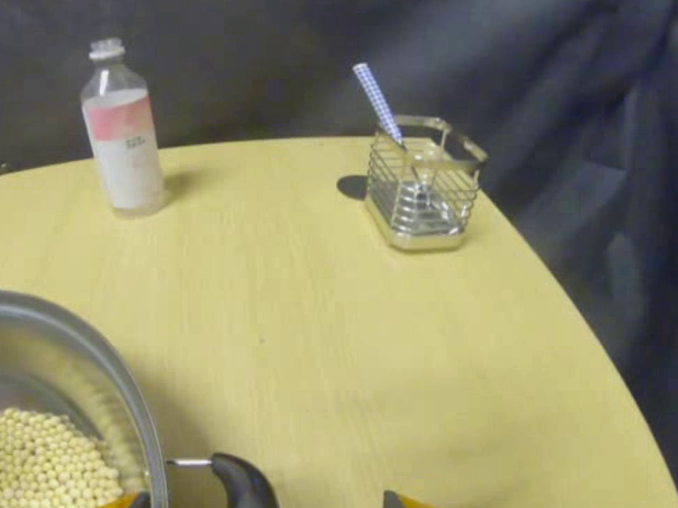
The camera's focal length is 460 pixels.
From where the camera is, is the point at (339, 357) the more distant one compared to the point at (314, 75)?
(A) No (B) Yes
(A)

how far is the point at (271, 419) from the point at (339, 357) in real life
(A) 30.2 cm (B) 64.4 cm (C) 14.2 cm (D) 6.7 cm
(D)

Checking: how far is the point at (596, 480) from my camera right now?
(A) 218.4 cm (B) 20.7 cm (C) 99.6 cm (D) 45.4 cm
(B)

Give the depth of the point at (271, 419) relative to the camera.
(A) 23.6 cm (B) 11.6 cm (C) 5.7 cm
(A)

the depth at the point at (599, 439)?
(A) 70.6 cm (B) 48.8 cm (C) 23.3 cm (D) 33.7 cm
(C)

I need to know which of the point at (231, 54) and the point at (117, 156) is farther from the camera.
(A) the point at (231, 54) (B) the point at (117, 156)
(A)

